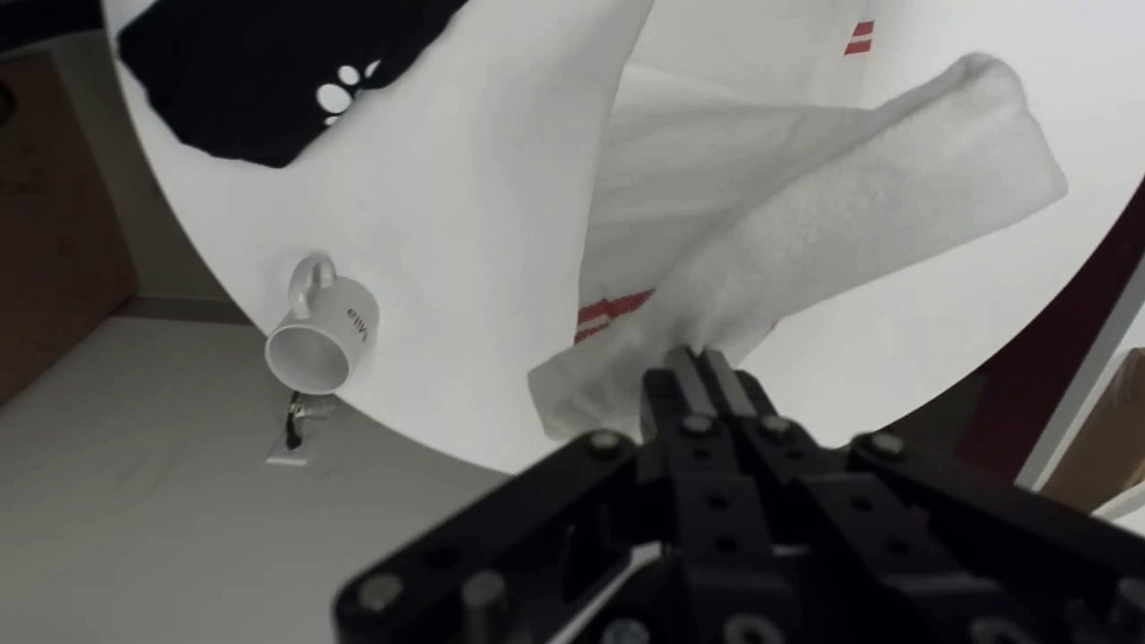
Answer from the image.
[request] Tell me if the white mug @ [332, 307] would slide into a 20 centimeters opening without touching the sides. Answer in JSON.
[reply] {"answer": true}
